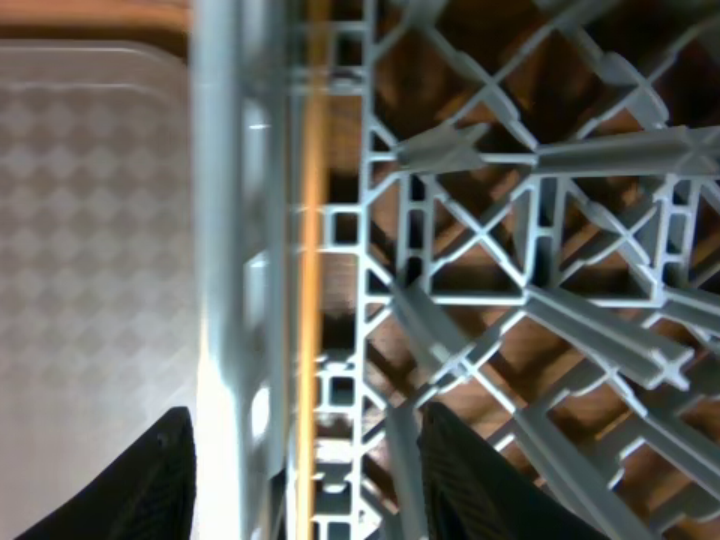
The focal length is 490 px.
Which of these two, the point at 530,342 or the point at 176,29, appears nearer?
the point at 176,29

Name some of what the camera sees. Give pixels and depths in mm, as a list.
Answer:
- chopstick [312,225]: 188 mm

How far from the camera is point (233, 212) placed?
4.36 inches

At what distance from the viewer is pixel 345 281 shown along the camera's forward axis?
7.89 inches

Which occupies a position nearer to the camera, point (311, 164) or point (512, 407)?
point (311, 164)

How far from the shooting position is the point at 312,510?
211 millimetres

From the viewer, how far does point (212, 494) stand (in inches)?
4.70

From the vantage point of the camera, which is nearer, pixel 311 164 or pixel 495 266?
pixel 311 164

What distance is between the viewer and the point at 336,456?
8.31 inches

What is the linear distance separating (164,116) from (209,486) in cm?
14.4

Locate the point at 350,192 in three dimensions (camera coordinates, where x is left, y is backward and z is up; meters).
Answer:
(0.004, -0.196, 0.031)

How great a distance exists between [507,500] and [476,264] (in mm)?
143

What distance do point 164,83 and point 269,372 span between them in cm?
12.4

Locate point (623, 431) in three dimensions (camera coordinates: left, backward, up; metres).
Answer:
(-0.110, -0.217, -0.068)

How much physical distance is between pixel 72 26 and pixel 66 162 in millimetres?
55

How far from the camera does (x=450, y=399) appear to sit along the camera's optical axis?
216 millimetres

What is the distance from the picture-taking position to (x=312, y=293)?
7.50 inches

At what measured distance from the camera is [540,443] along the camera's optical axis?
19.1 cm
